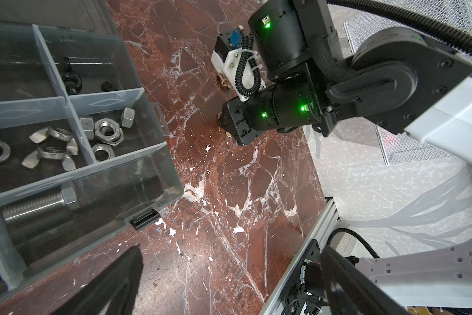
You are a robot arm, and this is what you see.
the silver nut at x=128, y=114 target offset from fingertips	left 12.9 cm / up 3.3 cm / forward 16.1 cm
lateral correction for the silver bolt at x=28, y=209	left
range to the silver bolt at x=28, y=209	16.1 cm
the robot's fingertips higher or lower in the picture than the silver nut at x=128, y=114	lower
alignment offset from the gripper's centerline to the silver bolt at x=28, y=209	left 18.5 cm / down 2.5 cm
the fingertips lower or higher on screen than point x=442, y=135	lower
